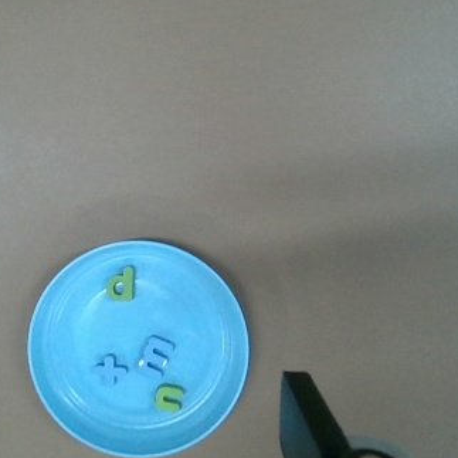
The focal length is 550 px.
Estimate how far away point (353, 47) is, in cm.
50.4
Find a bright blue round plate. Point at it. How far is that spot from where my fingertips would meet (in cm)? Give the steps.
Where the fingertips would meet: pixel (118, 402), depth: about 16.4 cm
Bright blue round plate: pixel (141, 343), depth: about 51.7 cm
Forward = object depth - fingertip depth = 51.7 - 16.4 = 35.3 cm
Right of the fingertips: about -0.1 cm
Down from the fingertips: about 7.8 cm
Total distance = sqrt(forward^2 + right^2 + down^2) = sqrt(35.3^2 + (-0.1)^2 + 7.8^2) = 36.2 cm
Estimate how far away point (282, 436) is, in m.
0.15
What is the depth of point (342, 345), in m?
0.51
